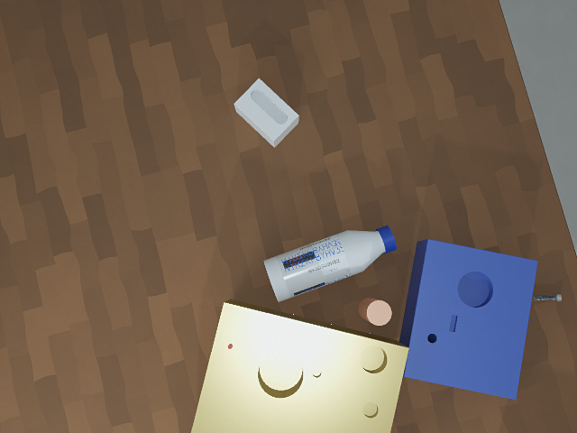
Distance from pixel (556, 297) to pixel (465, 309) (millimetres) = 130
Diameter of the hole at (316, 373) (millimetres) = 9
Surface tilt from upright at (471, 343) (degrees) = 90
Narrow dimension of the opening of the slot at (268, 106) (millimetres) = 15
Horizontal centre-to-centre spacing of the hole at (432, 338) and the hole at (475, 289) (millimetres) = 71
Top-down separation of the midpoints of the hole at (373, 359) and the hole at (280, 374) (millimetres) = 98
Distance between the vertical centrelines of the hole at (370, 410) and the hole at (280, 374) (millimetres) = 99
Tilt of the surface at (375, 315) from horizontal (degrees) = 0
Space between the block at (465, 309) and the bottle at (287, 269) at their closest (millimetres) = 27
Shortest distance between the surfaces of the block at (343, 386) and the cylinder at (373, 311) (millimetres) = 14
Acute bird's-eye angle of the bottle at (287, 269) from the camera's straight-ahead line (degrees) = 68
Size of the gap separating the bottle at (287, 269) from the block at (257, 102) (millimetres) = 124
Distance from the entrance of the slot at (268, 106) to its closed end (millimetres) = 9
